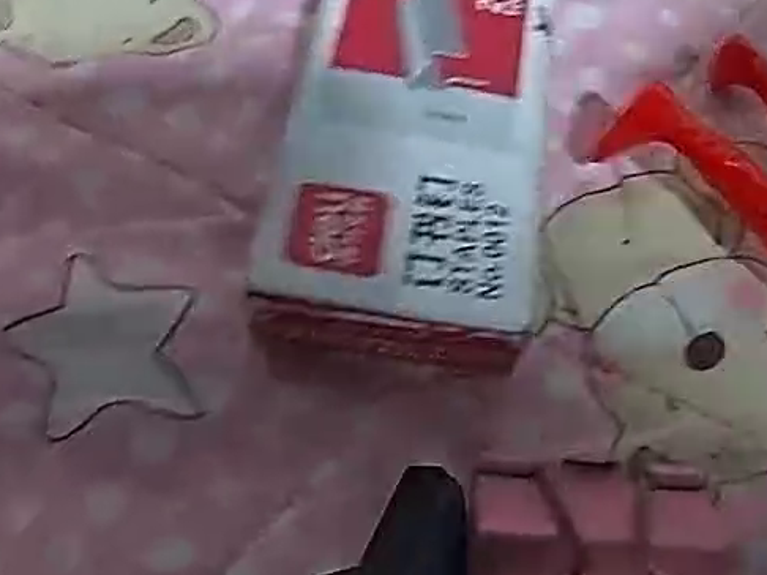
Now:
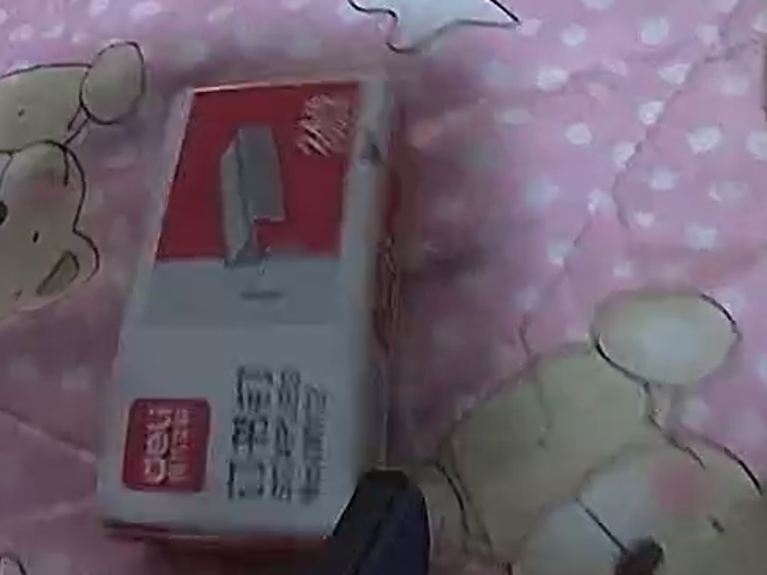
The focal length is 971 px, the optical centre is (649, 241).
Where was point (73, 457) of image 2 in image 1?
[172, 180]
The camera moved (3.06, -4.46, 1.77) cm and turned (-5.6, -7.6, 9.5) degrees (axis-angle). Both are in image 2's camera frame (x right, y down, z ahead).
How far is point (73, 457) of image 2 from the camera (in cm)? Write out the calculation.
Same point in image 1: (172, 180)
Lens distortion: too large to triangulate
Depth by eye ~ 12.7 cm
